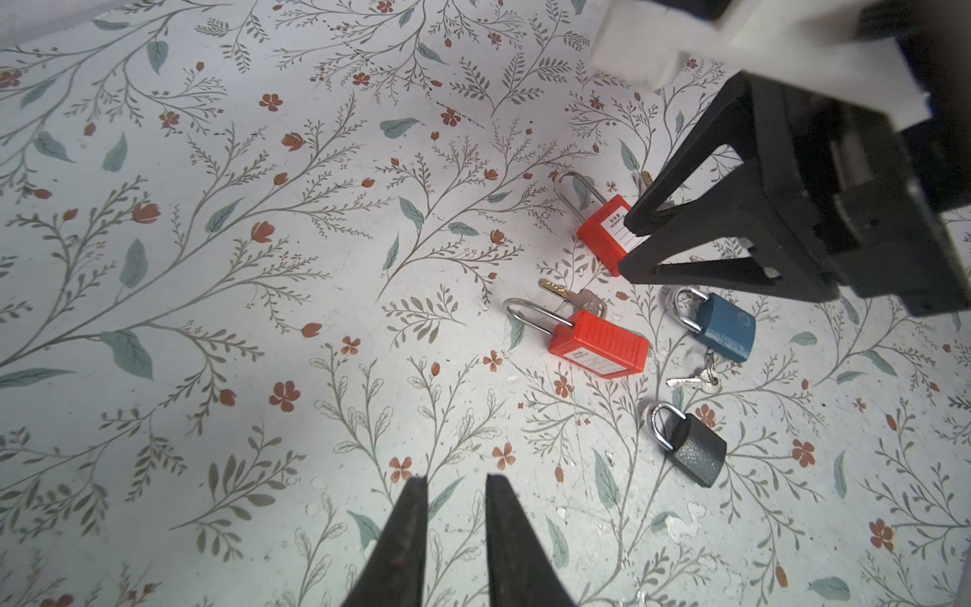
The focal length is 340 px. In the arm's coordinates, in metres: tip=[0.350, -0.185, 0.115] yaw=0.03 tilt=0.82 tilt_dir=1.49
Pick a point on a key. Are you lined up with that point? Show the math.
Key: pixel (581, 300)
Going straight down, the gripper lands at: (429, 463)
Gap right in the picture ~ 0.109 m
Gap up in the picture ~ 0.101 m
Picture right, in the arm's axes = (cos(yaw), sin(yaw)) = (cos(0.03), sin(0.03)) = (1.000, 0.030)
Picture up, in the arm's axes = (-sin(yaw), cos(yaw)) = (-0.030, 1.000)
Move = gap right * picture right + gap up * picture up = 0.109 * (1.000, 0.030) + 0.101 * (-0.030, 1.000) = (0.106, 0.104) m
Target = tip + move = (0.350, -0.185) + (0.106, 0.104) = (0.456, -0.081) m
Length of the move = sqrt(0.106**2 + 0.104**2) = 0.148 m
Lined up (within 0.02 m)? 0.148 >= 0.02, so no
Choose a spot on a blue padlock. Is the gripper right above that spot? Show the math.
Blue padlock: pixel (723, 325)
Going straight down, the gripper lands at: (429, 463)
Gap right in the picture ~ 0.209 m
Gap up in the picture ~ 0.082 m
Picture right, in the arm's axes = (cos(yaw), sin(yaw)) = (cos(0.03), sin(0.03)) = (1.000, 0.030)
Picture up, in the arm's axes = (-sin(yaw), cos(yaw)) = (-0.030, 1.000)
Move = gap right * picture right + gap up * picture up = 0.209 * (1.000, 0.030) + 0.082 * (-0.030, 1.000) = (0.207, 0.088) m
Target = tip + move = (0.350, -0.185) + (0.207, 0.088) = (0.557, -0.097) m
Length of the move = sqrt(0.207**2 + 0.088**2) = 0.225 m
Lined up (within 0.02 m)? 0.225 >= 0.02, so no
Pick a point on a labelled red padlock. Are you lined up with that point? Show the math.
Labelled red padlock: pixel (591, 342)
Going straight down, the gripper lands at: (429, 463)
Gap right in the picture ~ 0.091 m
Gap up in the picture ~ 0.061 m
Picture right, in the arm's axes = (cos(yaw), sin(yaw)) = (cos(0.03), sin(0.03)) = (1.000, 0.030)
Picture up, in the arm's axes = (-sin(yaw), cos(yaw)) = (-0.030, 1.000)
Move = gap right * picture right + gap up * picture up = 0.091 * (1.000, 0.030) + 0.061 * (-0.030, 1.000) = (0.089, 0.064) m
Target = tip + move = (0.350, -0.185) + (0.089, 0.064) = (0.439, -0.121) m
Length of the move = sqrt(0.089**2 + 0.064**2) = 0.110 m
Lined up (within 0.02 m)? 0.110 >= 0.02, so no
